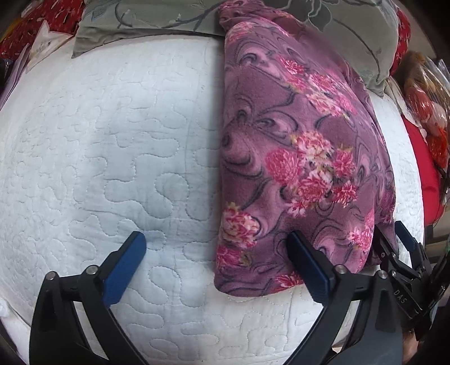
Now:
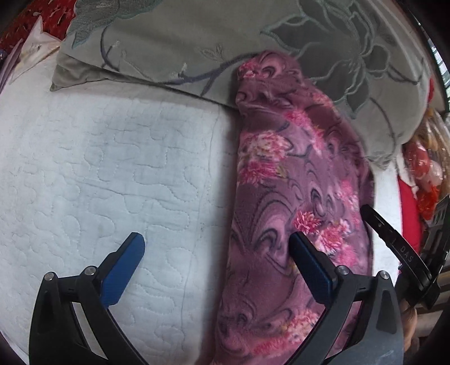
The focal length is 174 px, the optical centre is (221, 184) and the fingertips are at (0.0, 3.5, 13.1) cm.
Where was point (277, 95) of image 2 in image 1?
[247, 12]
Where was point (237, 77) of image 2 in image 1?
[218, 12]
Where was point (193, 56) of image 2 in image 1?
[184, 8]
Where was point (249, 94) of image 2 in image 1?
[227, 16]
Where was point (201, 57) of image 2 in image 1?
[190, 8]
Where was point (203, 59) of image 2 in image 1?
[192, 9]
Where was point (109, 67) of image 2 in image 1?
[124, 26]
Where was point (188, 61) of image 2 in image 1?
[182, 12]
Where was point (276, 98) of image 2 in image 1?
[246, 13]
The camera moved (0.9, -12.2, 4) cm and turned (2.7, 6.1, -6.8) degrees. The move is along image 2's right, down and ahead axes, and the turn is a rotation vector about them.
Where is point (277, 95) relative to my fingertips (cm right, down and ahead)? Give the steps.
Same point in image 1: (247, 12)
Lens distortion: too large to triangulate
Estimated depth ≈ 14.5 cm
Right of the camera ≈ 5.4 cm
Down from the camera ≈ -8.6 cm
Offset = (right, down, depth) − fingertips = (5.4, -8.6, 14.5) − (0.0, 3.5, 13.1) = (5.4, -12.1, 1.4) cm
Between the fingers? no
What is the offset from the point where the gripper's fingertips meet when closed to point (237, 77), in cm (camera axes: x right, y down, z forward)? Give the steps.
Same point in image 1: (218, 12)
Lens distortion: too large to triangulate
Estimated depth ≈ 16.8 cm
Right of the camera ≈ 1.8 cm
Down from the camera ≈ -12.0 cm
Offset = (right, down, depth) − fingertips = (1.8, -12.0, 16.8) − (0.0, 3.5, 13.1) = (1.8, -15.5, 3.7) cm
Between the fingers? no
